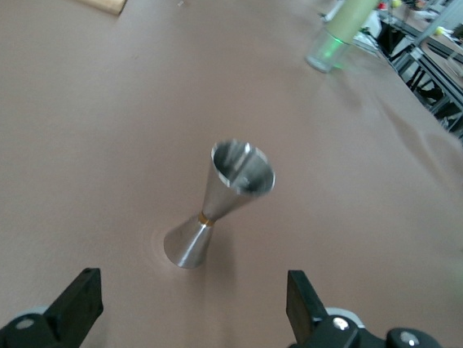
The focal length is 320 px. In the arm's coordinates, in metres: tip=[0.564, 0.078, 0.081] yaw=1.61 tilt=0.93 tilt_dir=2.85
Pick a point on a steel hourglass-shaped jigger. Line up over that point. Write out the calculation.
Steel hourglass-shaped jigger: pixel (221, 205)
Spot straight below the gripper: (150, 328)
Error right in the image ≈ 0.023 m
Error up in the image ≈ 0.062 m
Image right, in the arm's axes = (cos(yaw), sin(yaw)) = (cos(1.61), sin(1.61)) = (-0.039, 0.999)
Image up, in the arm's axes = (-sin(yaw), cos(yaw)) = (-0.999, -0.039)
Move = error right × image right + error up × image up = 0.023 × (-0.039, 0.999) + 0.062 × (-0.999, -0.039) = (-0.063, 0.021) m
New position = tip + move = (0.564, 0.078) + (-0.063, 0.021) = (0.501, 0.099) m
Distance to move = √((-0.063)² + 0.021²) = 0.066 m
Lined up before moving (within 0.02 m)? 0.066 ≥ 0.02, so no
